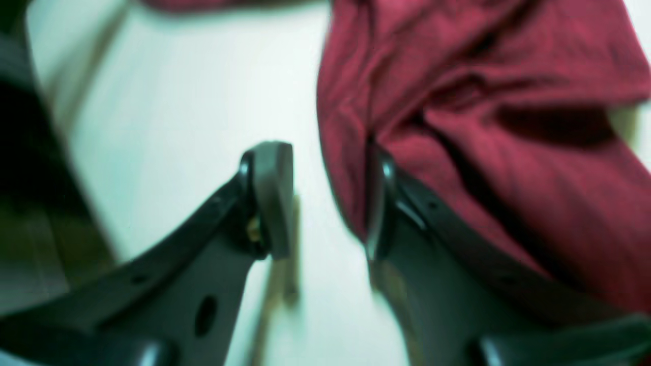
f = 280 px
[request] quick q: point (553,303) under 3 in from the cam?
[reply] Yes
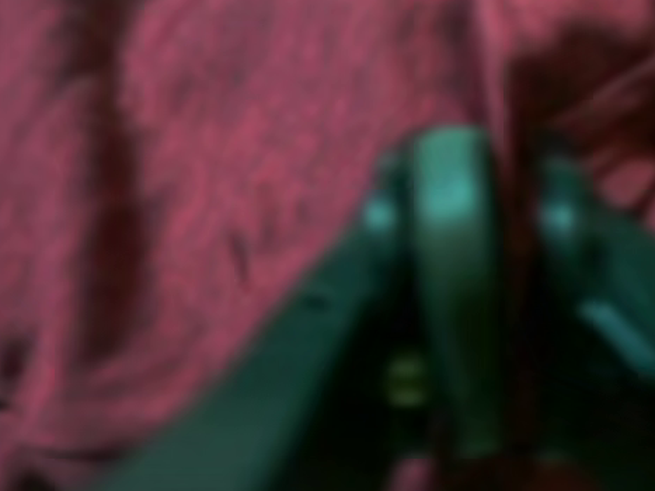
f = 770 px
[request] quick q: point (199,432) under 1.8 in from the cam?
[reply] No
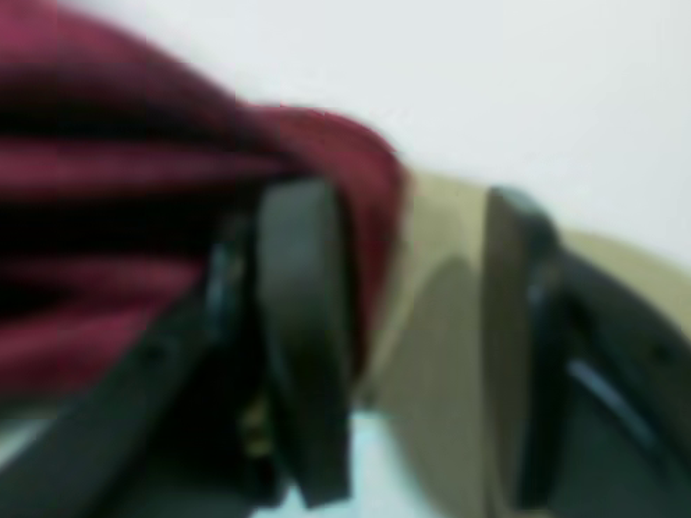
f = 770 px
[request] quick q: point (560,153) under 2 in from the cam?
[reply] No
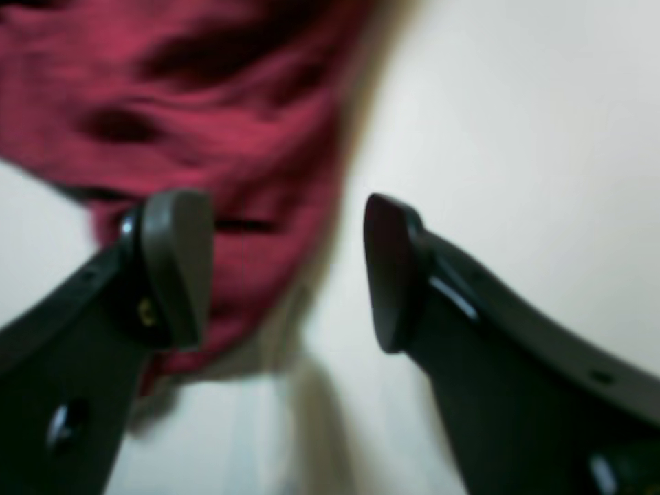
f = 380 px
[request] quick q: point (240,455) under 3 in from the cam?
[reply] No
